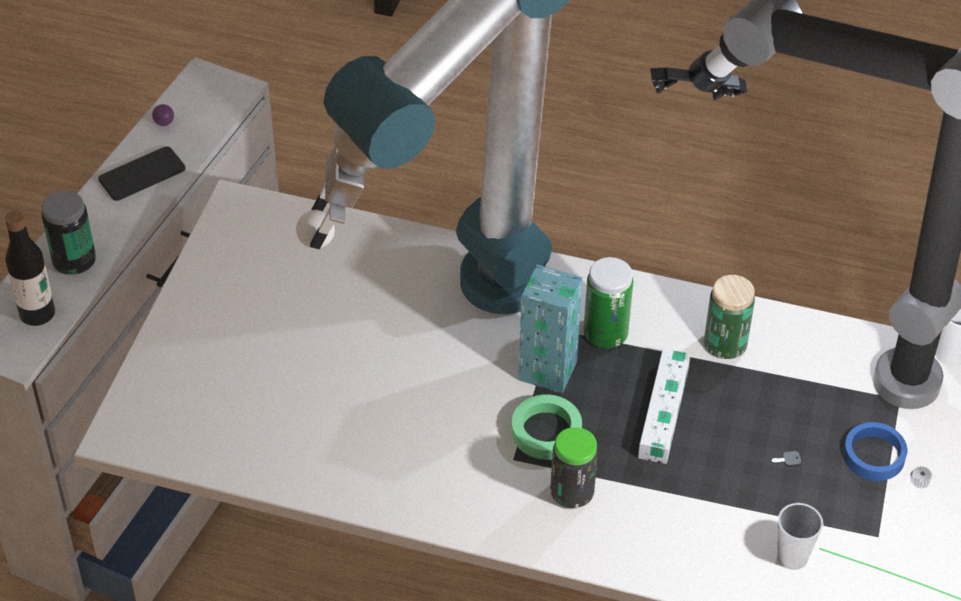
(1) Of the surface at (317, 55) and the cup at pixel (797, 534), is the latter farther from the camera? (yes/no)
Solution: no
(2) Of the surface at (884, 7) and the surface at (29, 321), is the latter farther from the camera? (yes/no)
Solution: no
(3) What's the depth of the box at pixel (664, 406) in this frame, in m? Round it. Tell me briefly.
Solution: About 3.1 m.
